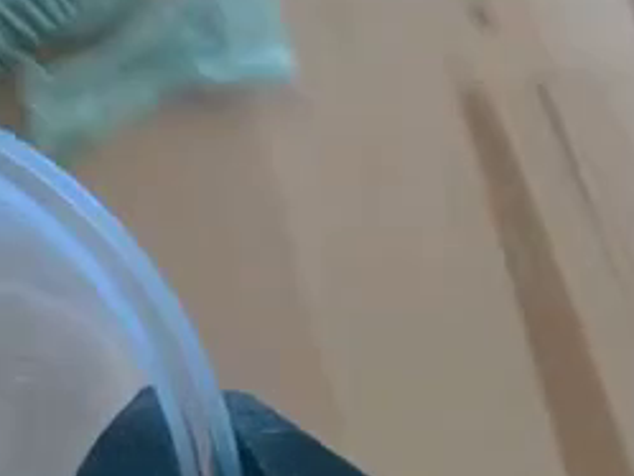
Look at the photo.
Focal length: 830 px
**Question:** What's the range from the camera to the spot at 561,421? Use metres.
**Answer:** About 0.191 m.

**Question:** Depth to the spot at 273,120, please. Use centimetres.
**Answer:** About 18.6 cm.

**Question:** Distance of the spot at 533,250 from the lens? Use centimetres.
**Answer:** About 19.5 cm.

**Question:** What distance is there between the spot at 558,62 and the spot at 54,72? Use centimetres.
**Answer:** About 11.2 cm.

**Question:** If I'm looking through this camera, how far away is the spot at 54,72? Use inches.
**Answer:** About 6.9 in.

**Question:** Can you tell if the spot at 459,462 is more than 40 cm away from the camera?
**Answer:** No.

